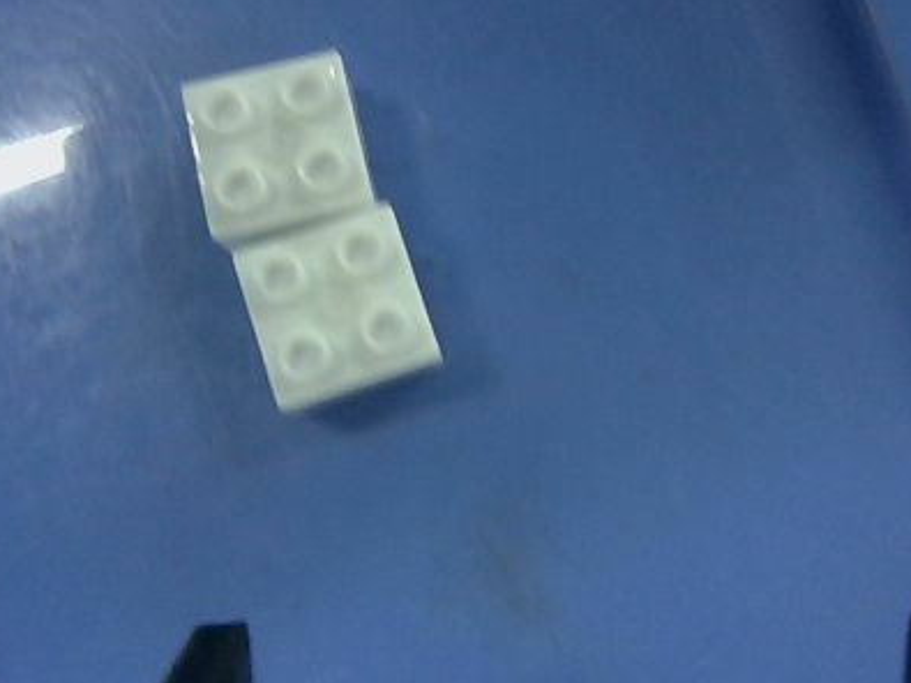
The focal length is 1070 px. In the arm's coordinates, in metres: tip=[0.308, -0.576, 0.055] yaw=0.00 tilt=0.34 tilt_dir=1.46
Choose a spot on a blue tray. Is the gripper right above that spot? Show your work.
Blue tray: at (819, 328)
Where the gripper would land: (545, 609)
Gap right in the picture ~ 0.059 m
Gap up in the picture ~ 0.055 m
Picture right, in the arm's axes = (cos(yaw), sin(yaw)) = (cos(0.00), sin(0.00)) = (1.000, 0.000)
Picture up, in the arm's axes = (-sin(yaw), cos(yaw)) = (0.000, 1.000)
Move = gap right * picture right + gap up * picture up = 0.059 * (1.000, 0.000) + 0.055 * (0.000, 1.000) = (0.059, 0.055) m
Goal = tip + move = (0.308, -0.576) + (0.059, 0.055) = (0.367, -0.521) m
Length of the move = sqrt(0.059**2 + 0.055**2) = 0.081 m
Lined up (within 0.02 m)? 0.081 >= 0.02, so no
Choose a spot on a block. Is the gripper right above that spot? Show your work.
Block: at (333, 294)
Where the gripper would land: (545, 609)
Gap right in the picture ~ -0.040 m
Gap up in the picture ~ 0.061 m
Picture right, in the arm's axes = (cos(yaw), sin(yaw)) = (cos(0.00), sin(0.00)) = (1.000, 0.000)
Picture up, in the arm's axes = (-sin(yaw), cos(yaw)) = (0.000, 1.000)
Move = gap right * picture right + gap up * picture up = -0.040 * (1.000, 0.000) + 0.061 * (0.000, 1.000) = (-0.040, 0.061) m
Goal = tip + move = (0.308, -0.576) + (-0.040, 0.061) = (0.268, -0.515) m
Length of the move = sqrt((-0.040)**2 + 0.061**2) = 0.073 m
Lined up (within 0.02 m)? 0.073 >= 0.02, so no
